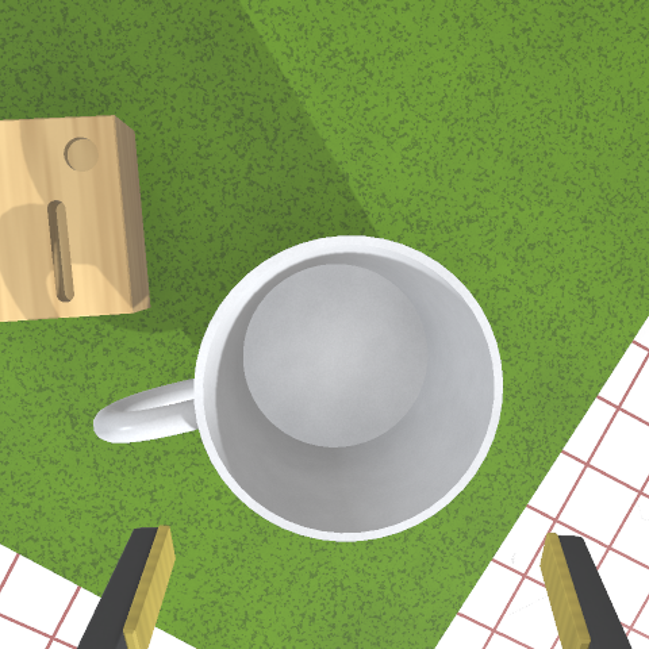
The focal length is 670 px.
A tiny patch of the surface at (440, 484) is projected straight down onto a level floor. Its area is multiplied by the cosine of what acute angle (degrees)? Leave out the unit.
88
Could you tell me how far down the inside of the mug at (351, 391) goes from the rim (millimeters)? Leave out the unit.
75
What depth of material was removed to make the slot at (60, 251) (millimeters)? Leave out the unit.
9
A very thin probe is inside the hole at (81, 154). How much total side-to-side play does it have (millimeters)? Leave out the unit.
12
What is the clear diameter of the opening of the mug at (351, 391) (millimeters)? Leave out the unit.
89
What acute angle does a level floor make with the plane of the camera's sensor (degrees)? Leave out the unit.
6
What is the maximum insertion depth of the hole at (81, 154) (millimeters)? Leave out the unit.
4
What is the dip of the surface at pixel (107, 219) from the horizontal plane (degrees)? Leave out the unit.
0
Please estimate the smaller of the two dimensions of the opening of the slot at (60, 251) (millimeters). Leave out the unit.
6
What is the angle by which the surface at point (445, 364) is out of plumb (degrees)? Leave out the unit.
6
